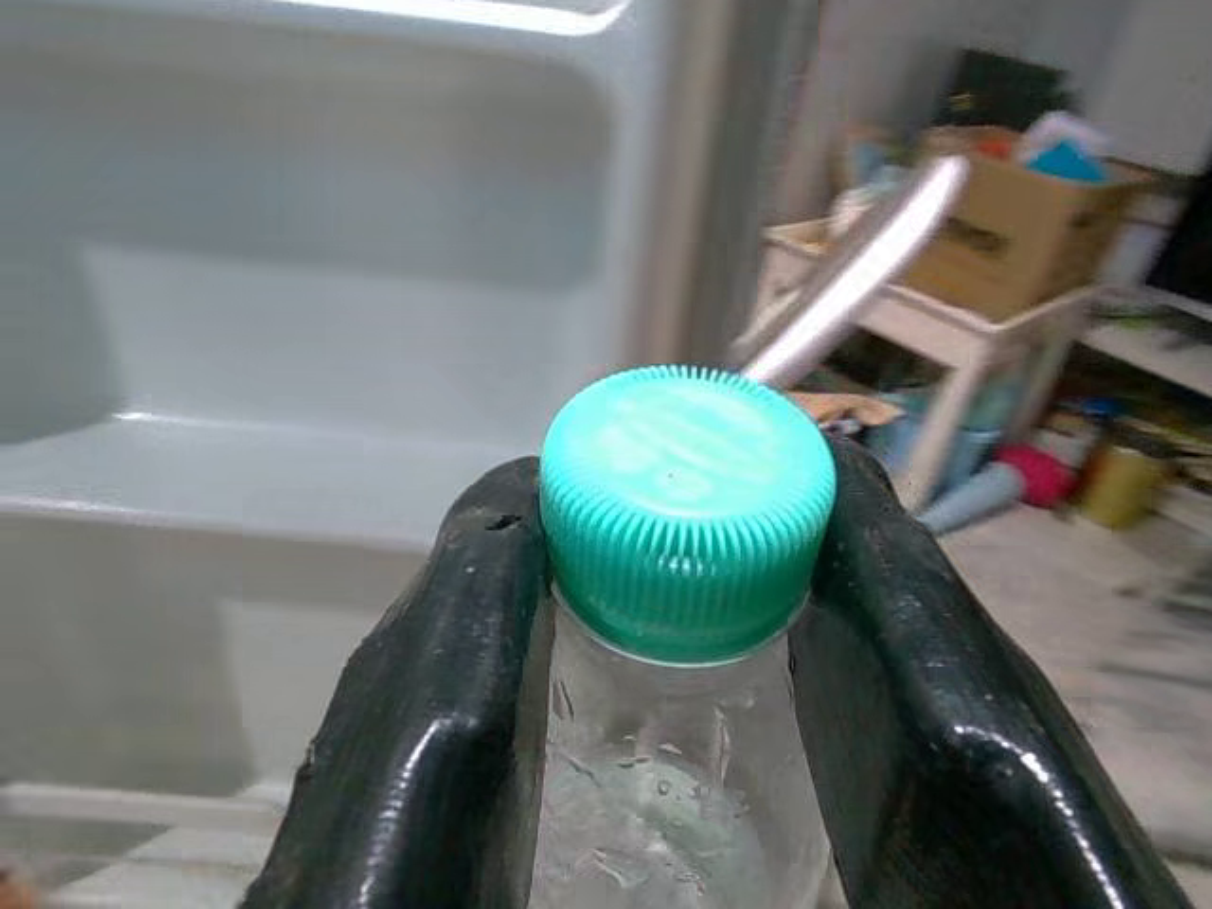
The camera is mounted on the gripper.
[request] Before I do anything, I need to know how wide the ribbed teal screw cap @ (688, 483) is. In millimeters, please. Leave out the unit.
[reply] 29
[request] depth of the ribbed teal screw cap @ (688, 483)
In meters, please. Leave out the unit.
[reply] 0.075
